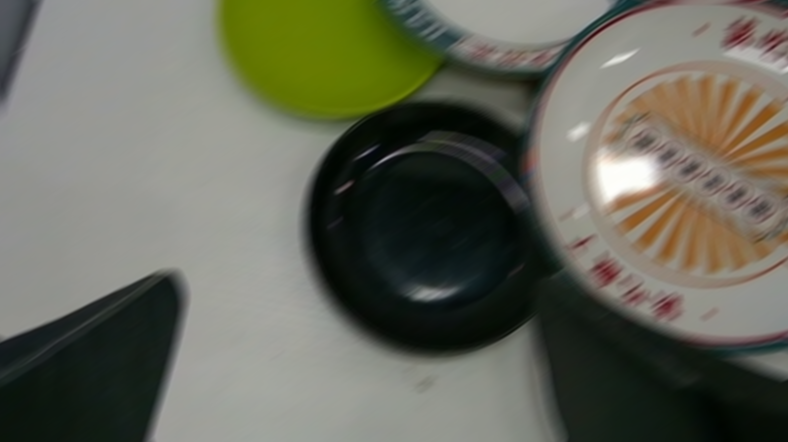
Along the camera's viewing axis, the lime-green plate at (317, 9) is 15 inches out.
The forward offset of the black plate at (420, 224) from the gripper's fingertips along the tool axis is 5 inches.
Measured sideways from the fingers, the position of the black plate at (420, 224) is 1 inch right.
